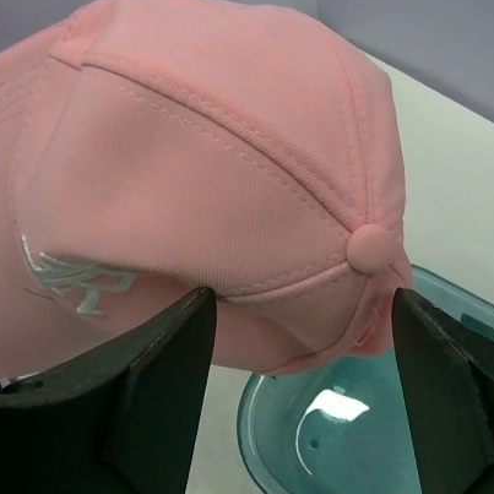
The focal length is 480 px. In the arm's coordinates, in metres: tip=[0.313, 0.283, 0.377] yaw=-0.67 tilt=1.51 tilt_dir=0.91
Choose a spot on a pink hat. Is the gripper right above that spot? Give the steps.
Pink hat: pixel (168, 144)
Where the gripper would land: (294, 288)
Error right in the image ≈ -0.033 m
Error up in the image ≈ 0.034 m
Image right, in the arm's axes = (cos(yaw), sin(yaw)) = (cos(-0.67), sin(-0.67)) = (0.784, -0.621)
Image up, in the arm's axes = (-sin(yaw), cos(yaw)) = (0.621, 0.784)
Move = error right · image right + error up · image up = -0.033 · (0.784, -0.621) + 0.034 · (0.621, 0.784) = (-0.005, 0.047) m
Goal = tip + move = (0.313, 0.283) + (-0.005, 0.047) = (0.308, 0.330) m
Length of the move = √((-0.005)² + 0.047²) = 0.047 m
Lined up (within 0.02 m)? 0.047 ≥ 0.02, so no
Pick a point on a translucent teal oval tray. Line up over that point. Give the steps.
Translucent teal oval tray: pixel (324, 434)
Where the gripper would land: (294, 288)
Error right in the image ≈ -0.037 m, after correcting for the viewing angle (in raw pixels, the point is right of the landing spot)
Error up in the image ≈ 0.046 m, after correcting for the viewing angle (in raw pixels, the point is below the landing spot)
Image right, in the arm's axes = (cos(yaw), sin(yaw)) = (cos(-0.67), sin(-0.67)) = (0.784, -0.621)
Image up, in the arm's axes = (-sin(yaw), cos(yaw)) = (0.621, 0.784)
Move = error right · image right + error up · image up = -0.037 · (0.784, -0.621) + 0.046 · (0.621, 0.784) = (0.000, 0.059) m
Goal = tip + move = (0.313, 0.283) + (0.000, 0.059) = (0.313, 0.342) m
Length of the move = √(0.000² + 0.059²) = 0.059 m
Lined up before moving (within 0.02 m)? 0.059 ≥ 0.02, so no
